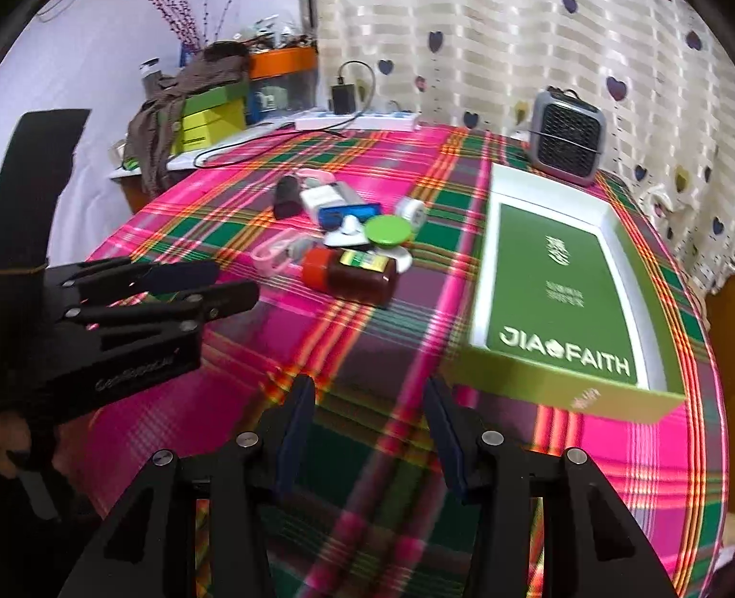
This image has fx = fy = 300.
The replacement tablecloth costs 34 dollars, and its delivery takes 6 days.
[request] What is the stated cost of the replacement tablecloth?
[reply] The replacement tablecloth costs 34 dollars.
[request] When you look at this photo, can you tell me which of the two, the green box at (555, 283) or the point at (343, 467), is positioned farther away from the camera that took it? Tell me briefly.
[reply] That's the green box at (555, 283).
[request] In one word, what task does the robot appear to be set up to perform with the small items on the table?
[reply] Tidying
[request] What distance is there between the green box at (555, 283) and the point at (338, 351)? Tell me briefly.
[reply] About 17cm apart.
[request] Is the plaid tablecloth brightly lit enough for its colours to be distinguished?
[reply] Yes, the lighting is sufficient for the tablecloth's colours to be clearly distinguished.
[request] From the camera's viewpoint, is the point at (484, 327) closer in than the point at (445, 385)?
[reply] no
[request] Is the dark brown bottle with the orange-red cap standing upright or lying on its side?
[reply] The bottle is lying on its side.
